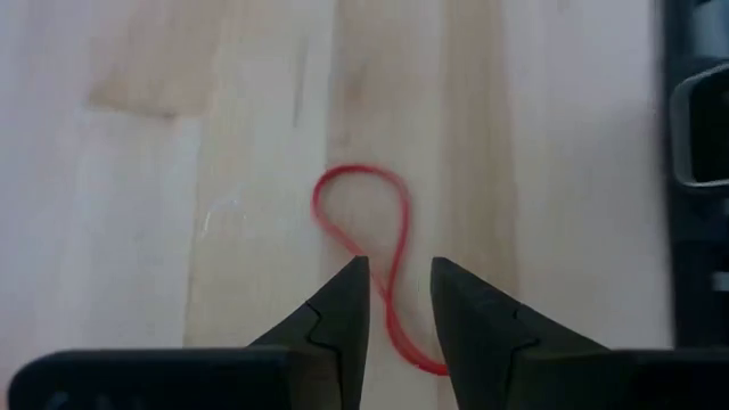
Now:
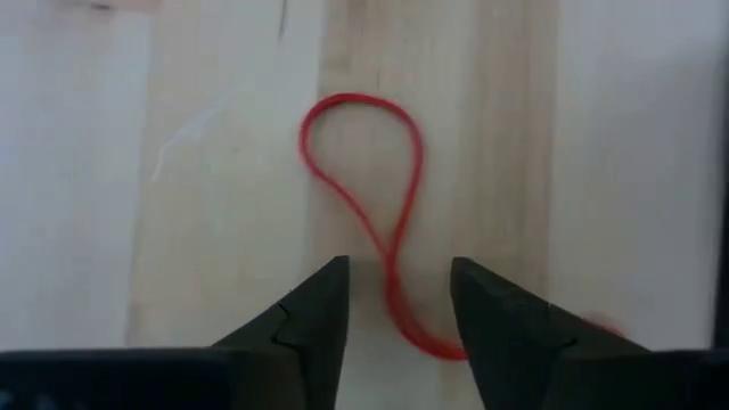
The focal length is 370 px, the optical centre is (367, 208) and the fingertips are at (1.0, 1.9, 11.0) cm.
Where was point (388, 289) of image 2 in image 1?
[388, 320]
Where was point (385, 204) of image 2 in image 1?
[382, 252]
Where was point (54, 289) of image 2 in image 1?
[124, 326]
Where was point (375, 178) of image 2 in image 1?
[373, 230]
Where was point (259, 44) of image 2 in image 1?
[280, 133]
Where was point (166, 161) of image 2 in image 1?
[211, 223]
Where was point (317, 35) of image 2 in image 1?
[323, 123]
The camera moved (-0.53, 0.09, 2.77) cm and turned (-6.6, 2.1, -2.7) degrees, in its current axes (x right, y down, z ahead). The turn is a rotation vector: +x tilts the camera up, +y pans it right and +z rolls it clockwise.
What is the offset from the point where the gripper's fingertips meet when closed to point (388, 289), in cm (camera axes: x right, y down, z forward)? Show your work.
Same point in image 1: (388, 320)
Lens distortion: small
Without the rotation = (388, 320) rotated by (6.6, -2.1, 2.7) degrees = (370, 275)
Disparity in x = 370 - 388 = -18 px
Pixels from centre = 370 - 367 = 3 px
Depth = (focal length * move right - pixels from centre * move ahead) / disparity = (370 * (-0.53) - 3 * 2.77) / (-18) = (-196.1 - 8.31) / (-18) = -204.41 / (-18) = 11.4 cm
Right of the camera = (x - centre x) * depth / focal length = (388 - 367) * 11.4 / 370 = 0.6 cm
Down from the camera = (y - centre y) * depth / focal length = (289 - 208) * 11.4 / 370 = 2.5 cm
Offset = (right, down, depth) - fingertips = (0.6, 2.5, 11.4) - (1.0, 1.9, 11.0) = (-0.4, 0.6, 0.4) cm
If I closed now, would that point be between the fingertips? yes
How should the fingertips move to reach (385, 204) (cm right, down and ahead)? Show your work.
Same point in image 1: (382, 252)
Lens distortion: small
Without the rotation = (382, 252) rotated by (6.6, -2.1, 2.7) degrees = (367, 210)
Disparity in x = 367 - 385 = -18 px
Pixels from centre = 367 - 367 = 0 px
Depth = (focal length * move right - pixels from centre * move ahead) / disparity = (370 * (-0.53) - 0 * 2.77) / (-18) = (-196.1 - 0) / (-18) = -196.1 / (-18) = 10.9 cm
Right of the camera = (x - centre x) * depth / focal length = (385 - 367) * 10.9 / 370 = 0.5 cm
Down from the camera = (y - centre y) * depth / focal length = (204 - 208) * 10.9 / 370 = -0.1 cm
Offset = (right, down, depth) - fingertips = (0.5, -0.1, 10.9) - (1.0, 1.9, 11.0) = (-0.5, -2.0, -0.1) cm
If I closed now, would that point be between the fingertips? no
